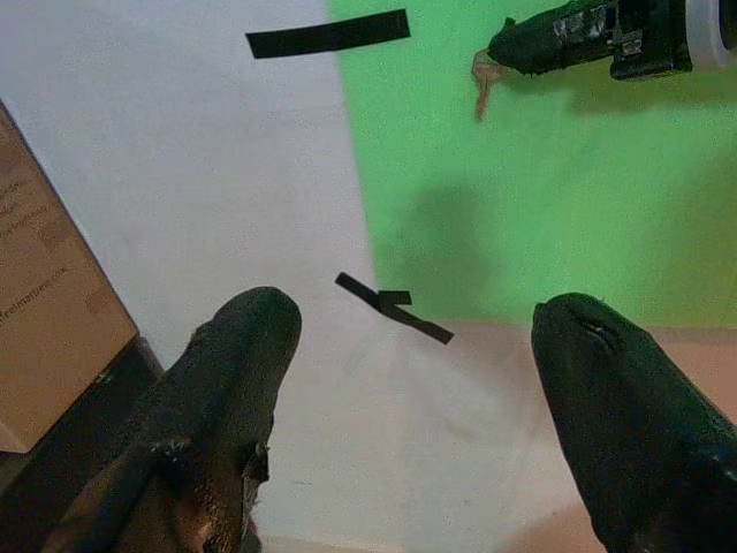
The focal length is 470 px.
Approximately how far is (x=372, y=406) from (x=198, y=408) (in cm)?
51.0

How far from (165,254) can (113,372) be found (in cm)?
15.9

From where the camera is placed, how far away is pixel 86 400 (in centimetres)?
48.9

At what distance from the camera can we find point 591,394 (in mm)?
77

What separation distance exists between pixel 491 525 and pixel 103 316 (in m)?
0.58

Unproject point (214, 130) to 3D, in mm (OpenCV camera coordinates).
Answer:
(-127, -121, 381)

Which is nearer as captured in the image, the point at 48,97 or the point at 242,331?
the point at 242,331

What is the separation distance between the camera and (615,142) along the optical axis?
1.051 ft

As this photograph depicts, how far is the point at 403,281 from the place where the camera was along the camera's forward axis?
1.422 feet

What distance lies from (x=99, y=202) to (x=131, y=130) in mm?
95

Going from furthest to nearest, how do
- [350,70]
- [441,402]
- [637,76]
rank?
[441,402]
[350,70]
[637,76]

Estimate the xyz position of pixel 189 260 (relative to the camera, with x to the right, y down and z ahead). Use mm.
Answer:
(-184, -18, 475)

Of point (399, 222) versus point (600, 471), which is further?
point (399, 222)

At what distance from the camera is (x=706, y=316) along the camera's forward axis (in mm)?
389

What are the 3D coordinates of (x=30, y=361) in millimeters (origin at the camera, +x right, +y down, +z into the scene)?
(-315, 76, 432)

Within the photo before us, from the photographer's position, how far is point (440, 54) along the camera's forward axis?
31.2cm

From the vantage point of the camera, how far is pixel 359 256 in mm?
427

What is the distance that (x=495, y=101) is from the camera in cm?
32.1

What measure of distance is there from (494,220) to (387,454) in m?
0.37

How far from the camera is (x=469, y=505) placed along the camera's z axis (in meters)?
0.64

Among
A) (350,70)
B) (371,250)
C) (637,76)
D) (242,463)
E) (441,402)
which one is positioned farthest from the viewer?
(441,402)

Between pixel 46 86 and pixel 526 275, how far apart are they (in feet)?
1.42

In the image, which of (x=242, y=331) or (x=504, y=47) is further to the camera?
(x=504, y=47)
